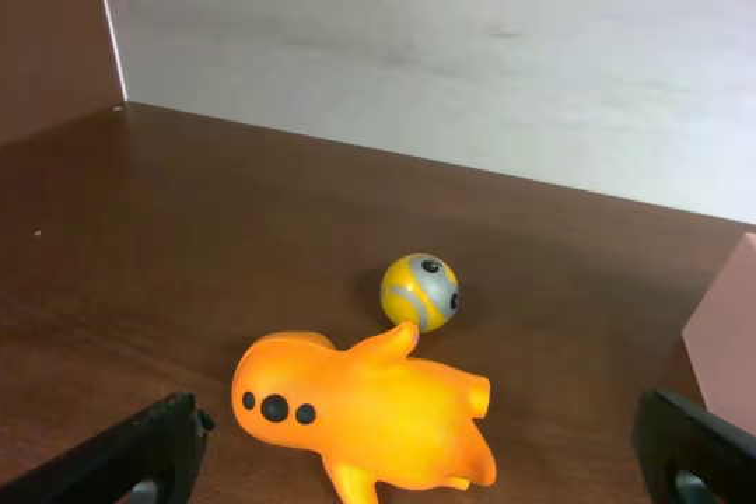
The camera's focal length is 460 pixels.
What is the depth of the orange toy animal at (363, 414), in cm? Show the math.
True span ~ 12.3 cm
Endpoints: (241, 424), (487, 404)
Span in pixels = sqrt((487 - 241)**2 + (424 - 404)**2) = 247 px
Distance = focal length * true span / span in pixels = 460 * 12.3 / 247 = 22.9 cm
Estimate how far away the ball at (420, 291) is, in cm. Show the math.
True span ~ 5.3 cm
Endpoints: (384, 280), (456, 303)
Span in pixels = sqrt((456 - 384)**2 + (303 - 280)**2) = 76 px
Distance = focal length * true span / span in pixels = 460 * 5.3 / 76 = 32.1 cm
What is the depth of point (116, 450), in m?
0.070
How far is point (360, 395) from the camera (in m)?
0.216
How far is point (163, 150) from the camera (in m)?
0.537
